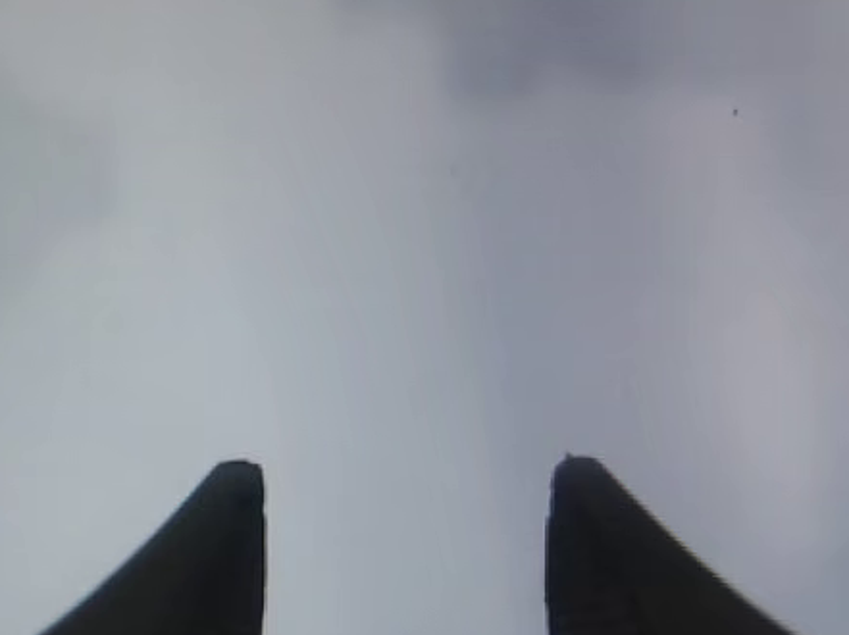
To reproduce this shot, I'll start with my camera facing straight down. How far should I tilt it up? 11 deg
